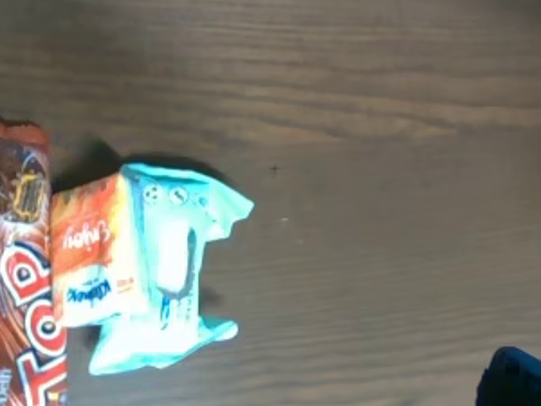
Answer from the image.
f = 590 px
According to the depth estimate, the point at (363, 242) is 422 mm from the camera.
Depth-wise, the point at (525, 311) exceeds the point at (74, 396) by 134 mm.
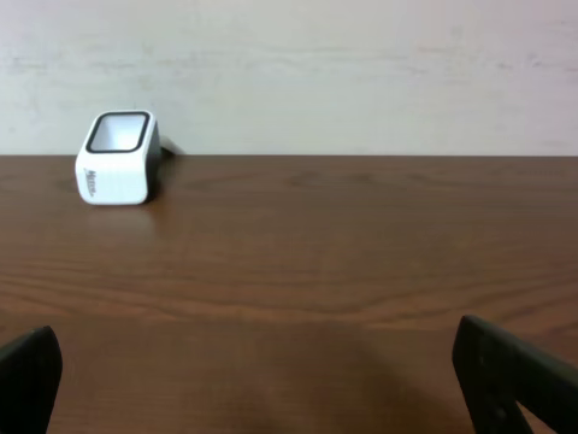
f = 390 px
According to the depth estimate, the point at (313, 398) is 262 mm from the camera.
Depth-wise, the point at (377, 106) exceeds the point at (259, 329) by 260 mm.
